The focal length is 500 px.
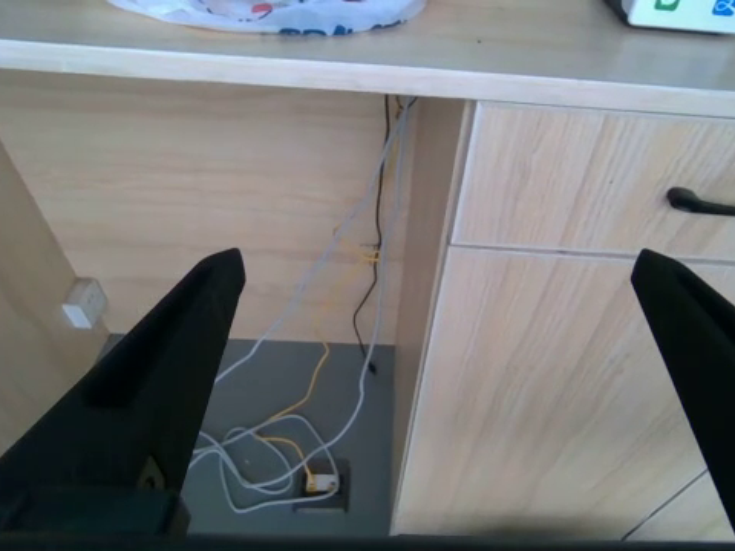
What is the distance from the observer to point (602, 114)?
330 millimetres

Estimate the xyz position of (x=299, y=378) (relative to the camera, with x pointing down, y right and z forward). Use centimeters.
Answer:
(24.7, -15.9, 124.5)

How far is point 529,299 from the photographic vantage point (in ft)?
1.505

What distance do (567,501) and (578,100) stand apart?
2.281 feet

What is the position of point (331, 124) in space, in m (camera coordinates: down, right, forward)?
(-0.256, -0.059, 0.889)

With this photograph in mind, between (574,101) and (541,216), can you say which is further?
(541,216)

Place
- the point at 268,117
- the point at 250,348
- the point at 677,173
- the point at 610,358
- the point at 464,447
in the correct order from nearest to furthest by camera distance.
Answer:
the point at 677,173, the point at 610,358, the point at 464,447, the point at 268,117, the point at 250,348

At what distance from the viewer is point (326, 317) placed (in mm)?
1256

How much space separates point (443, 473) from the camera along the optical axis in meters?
0.746

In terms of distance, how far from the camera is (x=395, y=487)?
860 mm

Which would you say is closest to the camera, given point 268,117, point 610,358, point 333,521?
point 610,358

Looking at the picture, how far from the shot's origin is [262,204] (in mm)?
1023

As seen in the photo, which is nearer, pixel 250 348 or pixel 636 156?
pixel 636 156

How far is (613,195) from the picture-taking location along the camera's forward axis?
373 mm

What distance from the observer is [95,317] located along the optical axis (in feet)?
3.939

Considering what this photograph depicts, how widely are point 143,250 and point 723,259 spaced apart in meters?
1.062

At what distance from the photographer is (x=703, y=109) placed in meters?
0.319

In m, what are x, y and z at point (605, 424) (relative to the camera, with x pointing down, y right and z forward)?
(0.186, 0.297, 0.618)

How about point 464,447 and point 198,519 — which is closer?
point 464,447

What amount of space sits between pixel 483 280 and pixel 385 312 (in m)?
0.781

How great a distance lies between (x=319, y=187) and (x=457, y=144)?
64.5cm

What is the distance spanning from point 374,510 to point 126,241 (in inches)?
30.02

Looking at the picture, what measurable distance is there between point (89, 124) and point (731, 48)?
3.092ft
